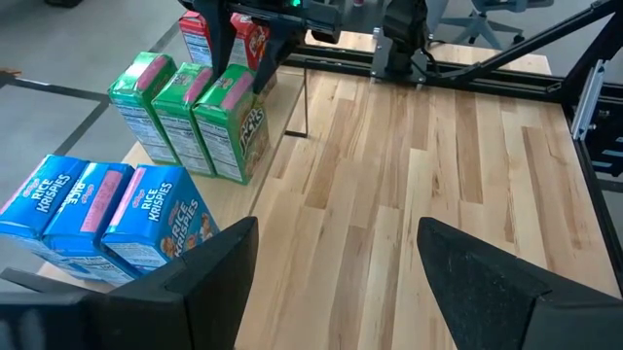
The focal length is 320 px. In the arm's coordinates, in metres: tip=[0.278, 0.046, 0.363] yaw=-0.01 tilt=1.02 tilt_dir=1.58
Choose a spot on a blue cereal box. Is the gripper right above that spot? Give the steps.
Blue cereal box: pixel (163, 222)
Where the gripper would land: below the picture
Gap right in the picture ≈ -0.129 m
Gap up in the picture ≈ 0.069 m
Picture right, in the arm's axes = (cos(yaw), sin(yaw)) = (cos(-0.01), sin(-0.01)) = (1.000, -0.010)
Picture up, in the arm's axes = (-sin(yaw), cos(yaw)) = (0.010, 1.000)
Move = gap right * picture right + gap up * picture up = -0.129 * (1.000, -0.010) + 0.069 * (0.010, 1.000) = (-0.128, 0.070) m
Goal = tip + move = (0.278, 0.046) + (-0.128, 0.070) = (0.150, 0.116) m
Distance to move = sqrt((-0.128)^2 + 0.070^2) = 0.146 m
Lined up (within 0.02 m)? 0.146 >= 0.02, so no
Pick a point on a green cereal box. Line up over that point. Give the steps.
Green cereal box: pixel (134, 87)
Where the gripper would land: below the picture
Gap right in the picture ≈ -0.199 m
Gap up in the picture ≈ 0.221 m
Picture right, in the arm's axes = (cos(yaw), sin(yaw)) = (cos(-0.01), sin(-0.01)) = (1.000, -0.010)
Picture up, in the arm's axes = (-sin(yaw), cos(yaw)) = (0.010, 1.000)
Move = gap right * picture right + gap up * picture up = -0.199 * (1.000, -0.010) + 0.221 * (0.010, 1.000) = (-0.197, 0.223) m
Goal = tip + move = (0.278, 0.046) + (-0.197, 0.223) = (0.081, 0.269) m
Distance to move = sqrt((-0.197)^2 + 0.223^2) = 0.298 m
Lined up before the move (within 0.02 m)? 0.298 >= 0.02, so no
